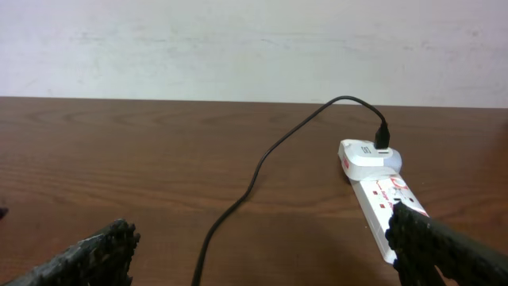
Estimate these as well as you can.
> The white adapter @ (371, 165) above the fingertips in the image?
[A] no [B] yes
B
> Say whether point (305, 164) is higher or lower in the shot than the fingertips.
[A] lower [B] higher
B
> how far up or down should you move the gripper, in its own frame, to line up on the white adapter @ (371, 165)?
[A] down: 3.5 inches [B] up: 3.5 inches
A
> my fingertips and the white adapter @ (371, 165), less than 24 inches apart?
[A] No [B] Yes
B
